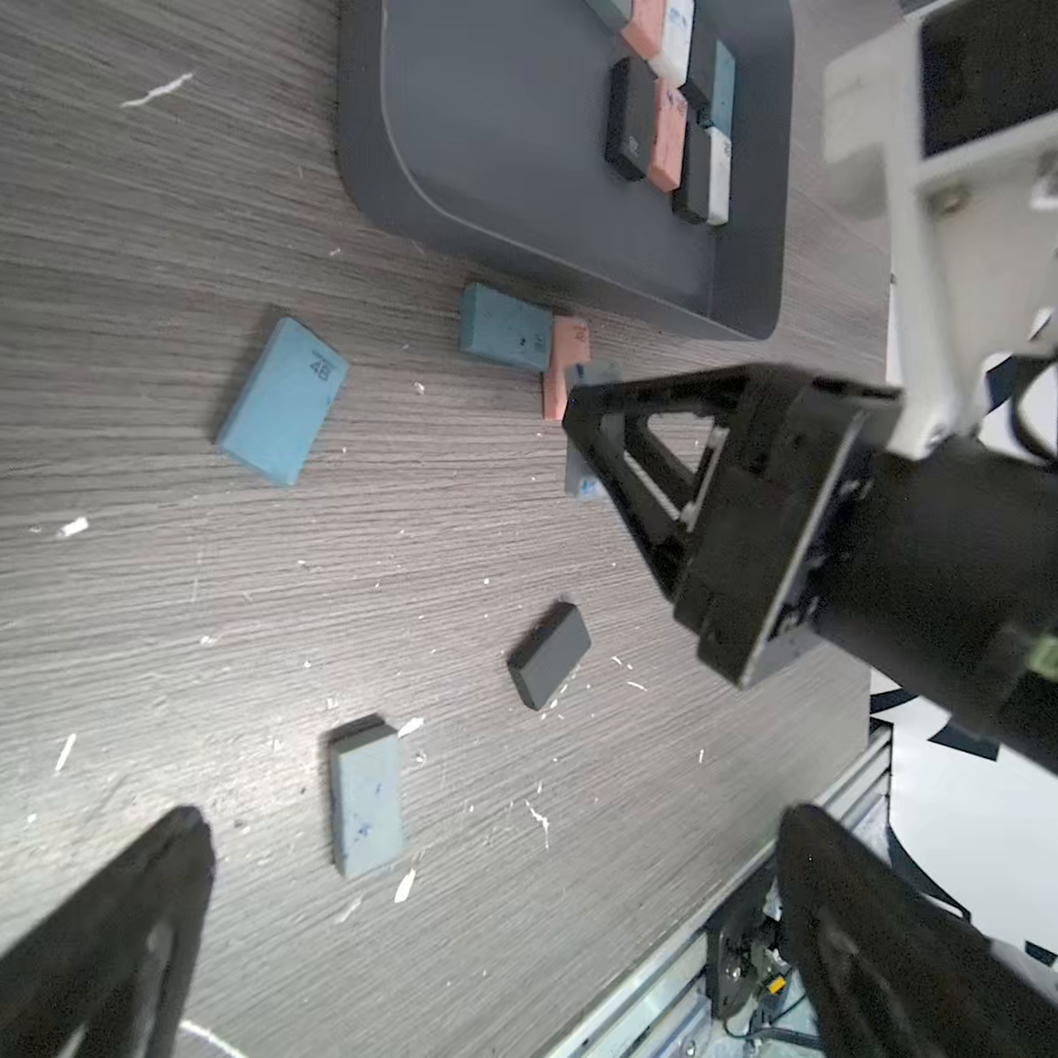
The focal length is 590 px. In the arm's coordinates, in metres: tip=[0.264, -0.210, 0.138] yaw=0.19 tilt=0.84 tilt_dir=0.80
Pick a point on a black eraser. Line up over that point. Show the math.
Black eraser: at (548, 656)
Where the gripper would land: (219, 673)
Error right in the picture ~ 0.144 m
Error up in the picture ~ -0.019 m (as if seen from straight overhead; perspective puts the point's pixel above the landing spot)
Picture right, in the arm's axes = (cos(yaw), sin(yaw)) = (cos(0.19), sin(0.19)) = (0.982, 0.189)
Picture up, in the arm's axes = (-sin(yaw), cos(yaw)) = (-0.189, 0.982)
Move = error right * picture right + error up * picture up = 0.144 * (0.982, 0.189) + (-0.019) * (-0.189, 0.982) = (0.145, 0.009) m
New position = tip + move = (0.264, -0.210) + (0.145, 0.009) = (0.409, -0.201) m
Distance to move = sqrt(0.145**2 + 0.009**2) = 0.145 m
Lined up before moving (within 0.02 m)? 0.145 >= 0.02, so no
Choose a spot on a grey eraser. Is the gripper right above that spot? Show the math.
Grey eraser: at (368, 797)
Where the gripper would land: (219, 673)
Error right in the picture ~ 0.049 m
Error up in the picture ~ -0.050 m
Picture right, in the arm's axes = (cos(yaw), sin(yaw)) = (cos(0.19), sin(0.19)) = (0.982, 0.189)
Picture up, in the arm's axes = (-sin(yaw), cos(yaw)) = (-0.189, 0.982)
Move = error right * picture right + error up * picture up = 0.049 * (0.982, 0.189) + (-0.050) * (-0.189, 0.982) = (0.058, -0.040) m
New position = tip + move = (0.264, -0.210) + (0.058, -0.040) = (0.322, -0.250) m
Distance to move = sqrt(0.058**2 + (-0.040)**2) = 0.070 m
Lined up (within 0.02 m)? 0.070 >= 0.02, so no
